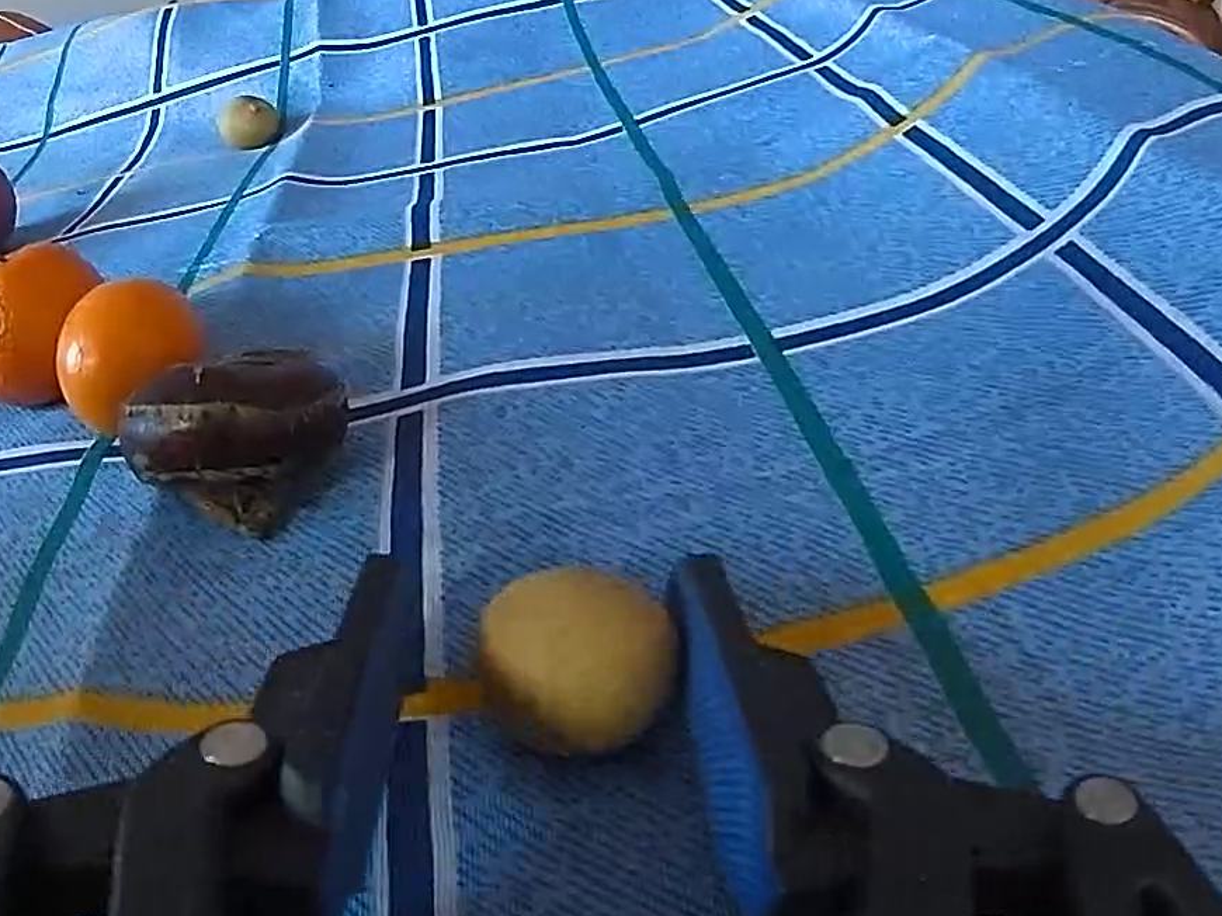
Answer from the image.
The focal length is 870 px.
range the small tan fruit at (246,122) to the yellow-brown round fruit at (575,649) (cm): 34
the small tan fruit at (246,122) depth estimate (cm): 38
